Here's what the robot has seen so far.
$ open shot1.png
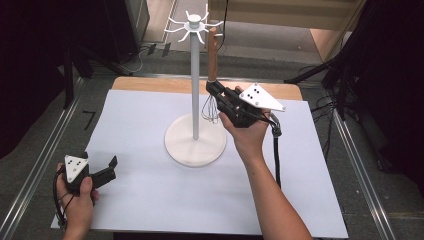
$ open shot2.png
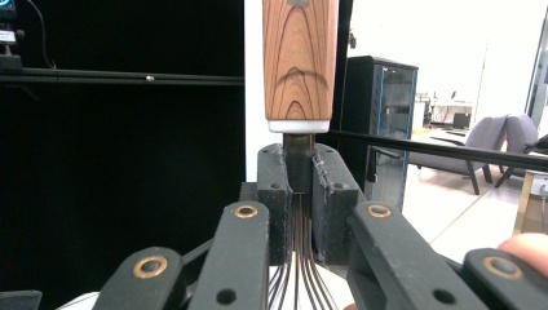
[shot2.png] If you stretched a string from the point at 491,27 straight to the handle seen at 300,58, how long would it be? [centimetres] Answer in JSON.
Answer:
{"answer_cm": 502}
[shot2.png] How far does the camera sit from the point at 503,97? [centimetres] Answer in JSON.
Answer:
{"answer_cm": 380}
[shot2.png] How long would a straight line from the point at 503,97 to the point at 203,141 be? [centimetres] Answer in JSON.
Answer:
{"answer_cm": 434}
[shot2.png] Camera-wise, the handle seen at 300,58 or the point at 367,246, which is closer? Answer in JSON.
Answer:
{"answer": "point at 367,246"}
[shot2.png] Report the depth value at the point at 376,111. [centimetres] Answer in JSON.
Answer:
{"answer_cm": 146}
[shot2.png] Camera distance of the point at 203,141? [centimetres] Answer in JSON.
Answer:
{"answer_cm": 125}
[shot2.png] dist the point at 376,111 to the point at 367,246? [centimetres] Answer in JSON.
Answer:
{"answer_cm": 151}
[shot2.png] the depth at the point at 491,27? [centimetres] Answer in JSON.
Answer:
{"answer_cm": 378}
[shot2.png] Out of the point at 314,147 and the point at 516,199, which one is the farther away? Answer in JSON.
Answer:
{"answer": "point at 516,199"}
